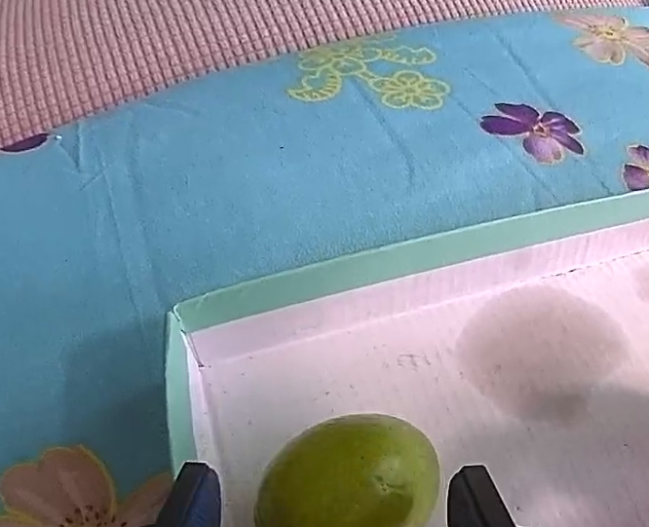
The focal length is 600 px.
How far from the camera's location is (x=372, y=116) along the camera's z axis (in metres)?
0.27

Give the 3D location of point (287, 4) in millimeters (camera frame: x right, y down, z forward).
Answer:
(-23, -168, 361)

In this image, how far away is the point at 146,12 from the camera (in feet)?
1.17

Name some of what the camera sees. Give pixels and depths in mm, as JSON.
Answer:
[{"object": "green fruit", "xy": [348, 499], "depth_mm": 120}]

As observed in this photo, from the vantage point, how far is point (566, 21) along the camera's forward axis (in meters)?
0.34

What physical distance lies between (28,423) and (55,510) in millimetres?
33

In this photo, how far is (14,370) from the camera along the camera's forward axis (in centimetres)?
19.0

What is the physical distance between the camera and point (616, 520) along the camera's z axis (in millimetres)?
146

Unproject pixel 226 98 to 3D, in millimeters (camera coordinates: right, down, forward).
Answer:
(-48, -82, 285)

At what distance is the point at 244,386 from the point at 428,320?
0.06 metres

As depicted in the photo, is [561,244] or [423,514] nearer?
[423,514]

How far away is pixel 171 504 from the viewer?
0.320 ft

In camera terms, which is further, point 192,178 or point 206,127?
point 206,127

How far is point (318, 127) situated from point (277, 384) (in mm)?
132

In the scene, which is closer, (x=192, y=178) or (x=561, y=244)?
(x=561, y=244)

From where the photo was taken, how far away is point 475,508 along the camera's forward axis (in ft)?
0.32

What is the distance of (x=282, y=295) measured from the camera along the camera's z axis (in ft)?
0.57
